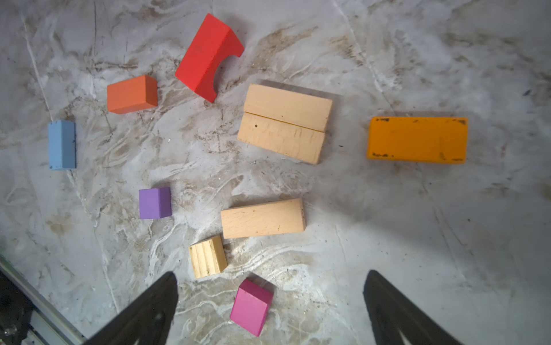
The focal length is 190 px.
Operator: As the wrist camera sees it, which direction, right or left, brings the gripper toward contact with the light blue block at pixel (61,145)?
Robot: left
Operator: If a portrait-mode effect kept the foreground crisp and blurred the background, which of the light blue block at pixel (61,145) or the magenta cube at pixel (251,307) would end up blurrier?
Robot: the light blue block
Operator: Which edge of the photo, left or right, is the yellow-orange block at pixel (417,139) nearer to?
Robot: right
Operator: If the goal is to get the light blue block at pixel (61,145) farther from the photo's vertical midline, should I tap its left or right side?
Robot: right
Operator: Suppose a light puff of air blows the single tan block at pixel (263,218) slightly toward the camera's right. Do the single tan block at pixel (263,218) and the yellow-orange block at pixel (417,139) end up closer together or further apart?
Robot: closer together
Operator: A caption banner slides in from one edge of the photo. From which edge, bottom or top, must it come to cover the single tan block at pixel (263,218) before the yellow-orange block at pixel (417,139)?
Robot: bottom
